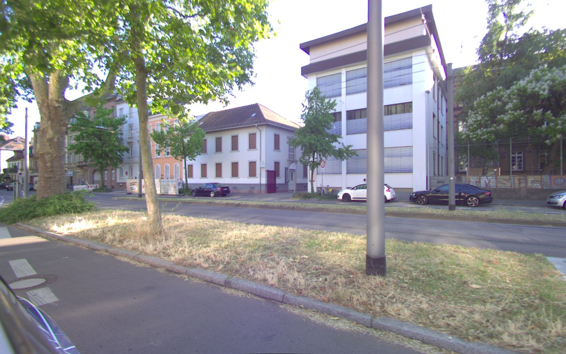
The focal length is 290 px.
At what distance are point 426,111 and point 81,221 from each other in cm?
2517

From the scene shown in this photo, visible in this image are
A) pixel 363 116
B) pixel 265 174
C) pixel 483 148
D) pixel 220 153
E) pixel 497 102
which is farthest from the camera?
pixel 220 153

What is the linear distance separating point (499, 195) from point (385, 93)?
2324 cm

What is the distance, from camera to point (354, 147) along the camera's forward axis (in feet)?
91.0

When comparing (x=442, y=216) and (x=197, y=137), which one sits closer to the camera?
(x=442, y=216)

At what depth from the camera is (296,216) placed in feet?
43.1

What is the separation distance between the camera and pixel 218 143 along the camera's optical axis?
37990 mm

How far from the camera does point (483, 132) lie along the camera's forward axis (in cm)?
2082

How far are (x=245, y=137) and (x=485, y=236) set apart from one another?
29.6 metres

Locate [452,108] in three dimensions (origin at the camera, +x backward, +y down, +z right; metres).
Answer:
(-12.62, -2.83, 7.47)

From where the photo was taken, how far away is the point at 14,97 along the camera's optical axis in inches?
680

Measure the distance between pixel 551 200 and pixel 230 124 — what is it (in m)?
31.0

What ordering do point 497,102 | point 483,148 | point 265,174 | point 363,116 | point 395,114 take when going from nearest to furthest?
1. point 497,102
2. point 483,148
3. point 395,114
4. point 363,116
5. point 265,174

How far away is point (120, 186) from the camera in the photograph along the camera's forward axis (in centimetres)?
5162

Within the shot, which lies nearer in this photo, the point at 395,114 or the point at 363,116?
the point at 395,114

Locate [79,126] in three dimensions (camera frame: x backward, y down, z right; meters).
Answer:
(-43.76, -7.21, -29.66)

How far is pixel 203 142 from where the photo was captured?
130ft

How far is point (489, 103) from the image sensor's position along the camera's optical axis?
68.2ft

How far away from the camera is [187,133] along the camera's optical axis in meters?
34.4

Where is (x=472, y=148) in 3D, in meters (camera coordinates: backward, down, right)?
(-23.54, -2.17, 15.51)

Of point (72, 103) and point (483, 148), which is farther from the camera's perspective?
point (483, 148)

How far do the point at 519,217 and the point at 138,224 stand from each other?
42.0ft

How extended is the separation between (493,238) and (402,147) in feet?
61.5
